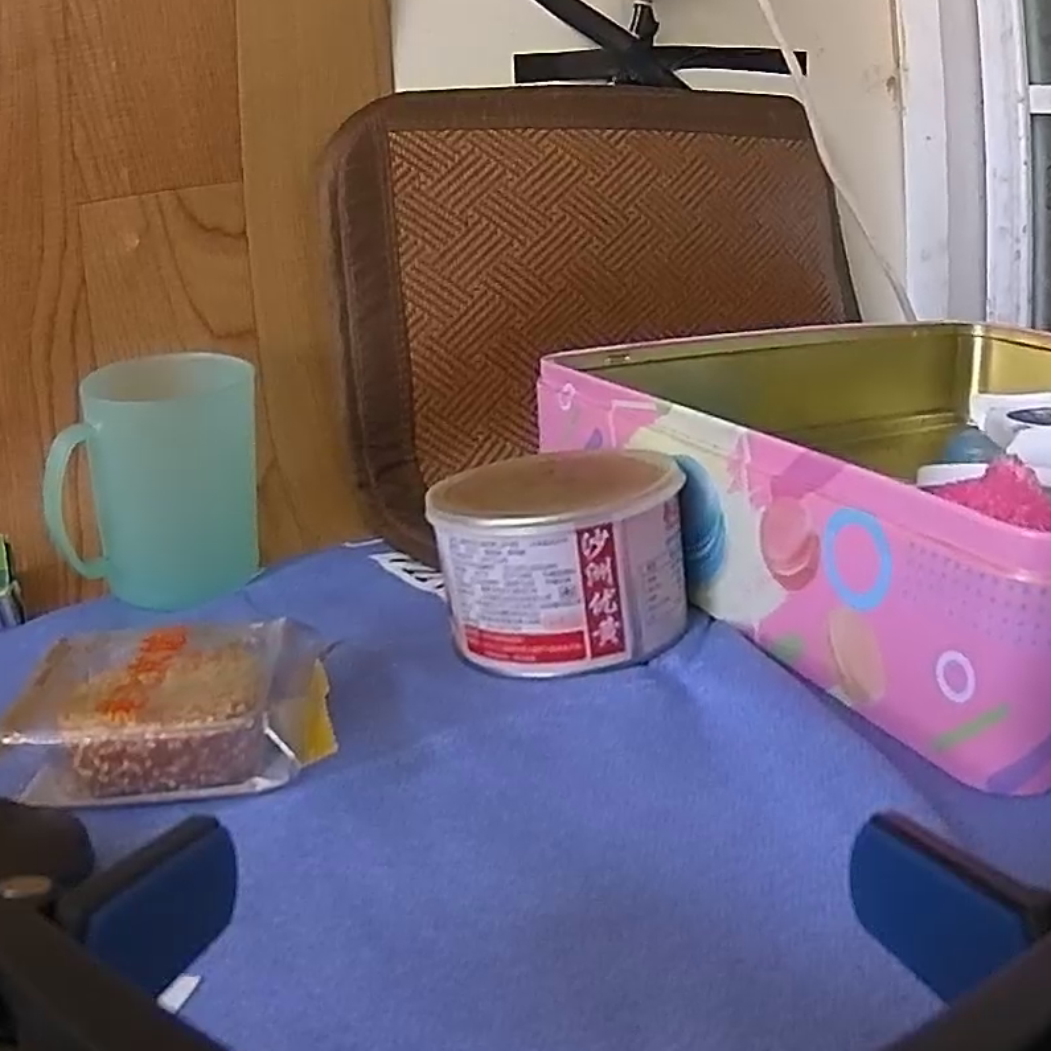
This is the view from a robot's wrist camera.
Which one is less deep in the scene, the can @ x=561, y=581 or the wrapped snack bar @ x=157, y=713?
The wrapped snack bar.

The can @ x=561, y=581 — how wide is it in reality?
Looks like 7.6 cm.

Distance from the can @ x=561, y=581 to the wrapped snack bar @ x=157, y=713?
Around 12.3 cm, point to point.

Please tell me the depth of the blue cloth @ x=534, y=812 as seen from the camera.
Maybe 23.6 cm.

